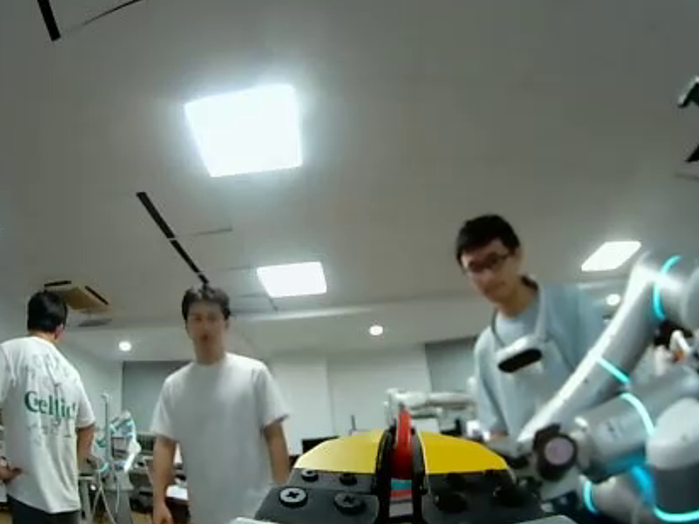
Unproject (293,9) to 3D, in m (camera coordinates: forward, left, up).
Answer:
(1.278, 0.289, 1.092)

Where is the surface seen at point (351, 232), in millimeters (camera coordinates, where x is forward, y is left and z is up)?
(2849, -11, 234)

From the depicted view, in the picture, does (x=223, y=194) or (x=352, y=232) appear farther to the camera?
(x=352, y=232)

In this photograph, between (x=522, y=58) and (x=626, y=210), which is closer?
(x=522, y=58)

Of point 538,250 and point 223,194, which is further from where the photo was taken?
point 538,250

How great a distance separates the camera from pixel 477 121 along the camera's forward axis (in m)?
1.896

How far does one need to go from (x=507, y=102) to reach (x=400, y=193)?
0.981 metres

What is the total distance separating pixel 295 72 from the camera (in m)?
1.578

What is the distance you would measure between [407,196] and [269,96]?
1.247 meters

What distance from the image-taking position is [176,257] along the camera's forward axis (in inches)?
113.52

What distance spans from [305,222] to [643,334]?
7.822ft

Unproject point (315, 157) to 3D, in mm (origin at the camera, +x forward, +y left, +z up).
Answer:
(2109, 216, 627)

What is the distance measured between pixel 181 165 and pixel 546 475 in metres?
2.279

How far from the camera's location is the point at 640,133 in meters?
1.818

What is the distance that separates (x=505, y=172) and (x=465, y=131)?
53.4cm

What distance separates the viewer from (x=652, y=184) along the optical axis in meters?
2.299

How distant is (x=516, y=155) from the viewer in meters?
2.141

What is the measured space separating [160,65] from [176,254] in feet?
5.780

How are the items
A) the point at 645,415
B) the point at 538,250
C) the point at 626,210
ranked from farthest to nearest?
the point at 538,250 > the point at 626,210 > the point at 645,415

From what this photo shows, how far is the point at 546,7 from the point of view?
119.1 cm

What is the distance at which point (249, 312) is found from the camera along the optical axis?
3.978 meters

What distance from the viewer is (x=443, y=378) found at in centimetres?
449.6

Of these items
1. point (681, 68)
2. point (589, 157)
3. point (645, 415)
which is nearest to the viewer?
point (645, 415)
